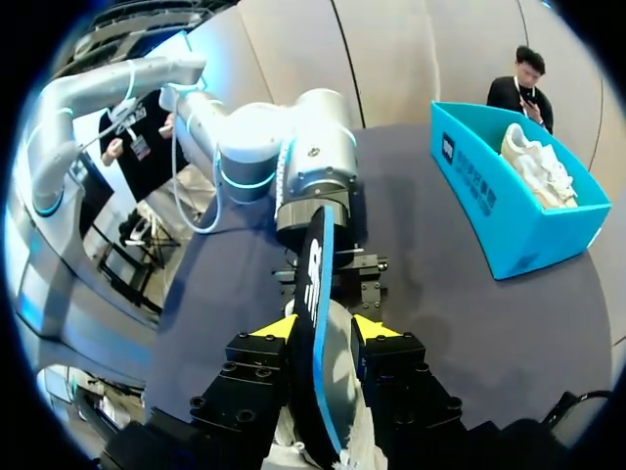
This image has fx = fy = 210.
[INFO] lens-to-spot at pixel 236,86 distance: 126.9cm
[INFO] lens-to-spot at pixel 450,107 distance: 33.7cm
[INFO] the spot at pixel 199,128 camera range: 30.9cm
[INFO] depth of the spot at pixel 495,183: 20.0cm
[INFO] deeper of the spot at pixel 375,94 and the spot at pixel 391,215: the spot at pixel 375,94
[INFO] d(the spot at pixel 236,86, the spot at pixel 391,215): 180.3cm
